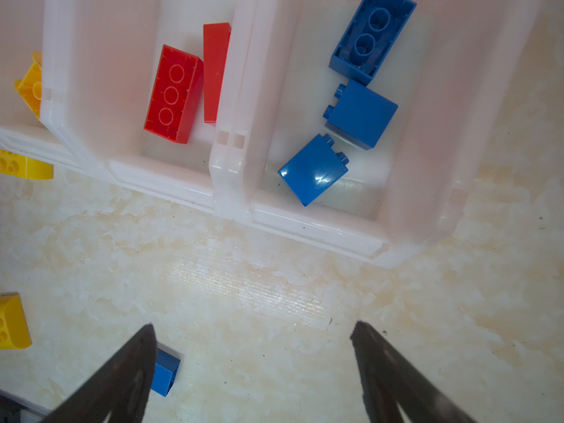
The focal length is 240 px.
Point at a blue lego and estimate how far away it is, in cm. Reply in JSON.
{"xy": [381, 16], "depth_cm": 15.8}
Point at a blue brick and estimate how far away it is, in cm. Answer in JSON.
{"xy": [167, 363], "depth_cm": 24.9}
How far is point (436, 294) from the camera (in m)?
0.195
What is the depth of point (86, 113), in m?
0.164
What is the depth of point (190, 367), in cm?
25.6
